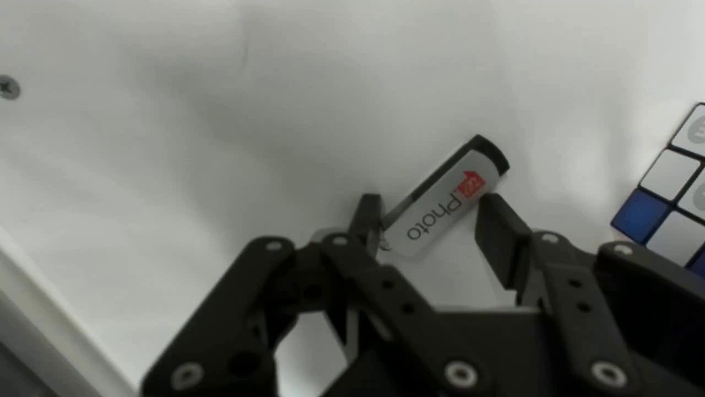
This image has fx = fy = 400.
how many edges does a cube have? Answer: twelve edges
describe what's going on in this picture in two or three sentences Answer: a black two-fingered gripper is over a white surface, with its fingers apart around a small cylinder that's white and black and has the word "photo" and a red logo on it. on the right there's part of something with white and blue squares outlined in black, and a screw head shows near the left edge.
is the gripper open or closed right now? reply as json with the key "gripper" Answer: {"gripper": "open"}
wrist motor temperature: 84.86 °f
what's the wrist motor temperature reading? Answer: 84.86 °f
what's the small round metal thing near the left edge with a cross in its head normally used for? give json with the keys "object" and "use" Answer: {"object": "screw", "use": "fastening things together"}
Pixel (146, 47) vs pixel (600, 136), which is nearer the lens? Answer: Pixel (146, 47).
